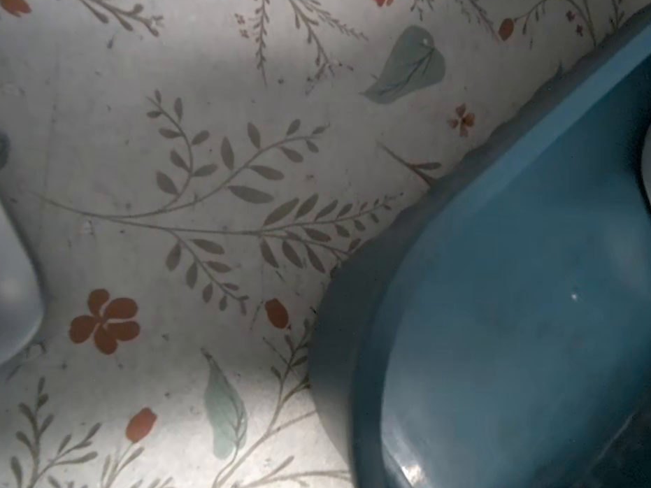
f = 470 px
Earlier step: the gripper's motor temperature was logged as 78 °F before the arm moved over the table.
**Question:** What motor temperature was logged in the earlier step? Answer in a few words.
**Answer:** 78 °F

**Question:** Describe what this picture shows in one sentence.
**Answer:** A smooth blue plastic object with a rounded end rests on a pale surface printed with leaves, sprigs and reddish flowers.

**Question:** From the camera's point of view, is the teal storage box @ (x=543, y=350) or the spot at pixel (x=110, y=47) farther away?
**Answer:** The teal storage box @ (x=543, y=350).

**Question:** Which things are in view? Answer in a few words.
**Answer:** A blue plastic object, a patterned surface, pale edge pieces

**Question:** Of the two, the spot at pixel (x=175, y=430) and the spot at pixel (x=388, y=220), which is closest to the camera?
**Answer:** The spot at pixel (x=175, y=430).

**Question:** Guess how far the spot at pixel (x=129, y=64) is from the lens. Roughly is fine.
**Answer:** 13 cm.

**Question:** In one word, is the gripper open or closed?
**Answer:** Open

